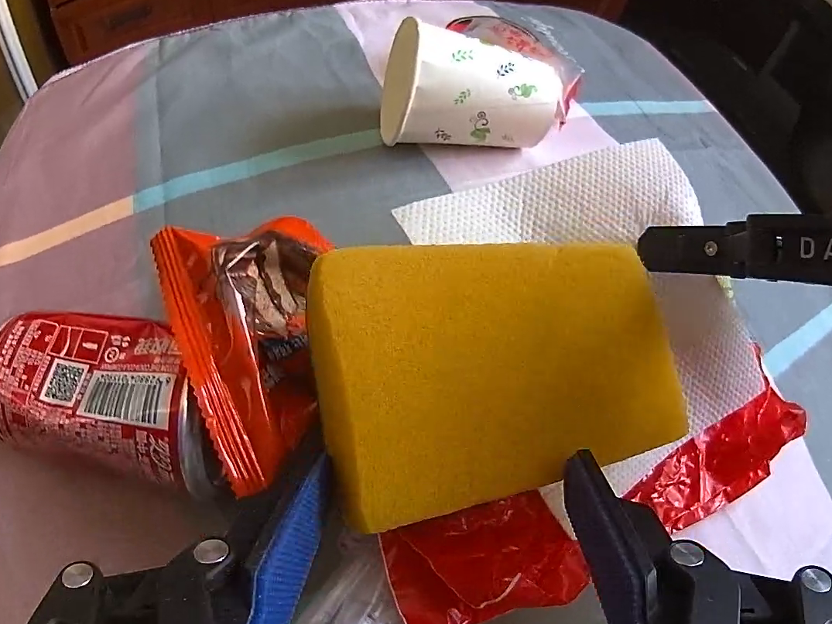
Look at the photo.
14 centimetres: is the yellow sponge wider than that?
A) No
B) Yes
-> A
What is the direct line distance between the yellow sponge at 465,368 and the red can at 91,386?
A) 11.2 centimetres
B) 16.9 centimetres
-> A
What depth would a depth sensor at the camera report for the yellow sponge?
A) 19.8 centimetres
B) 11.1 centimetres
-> B
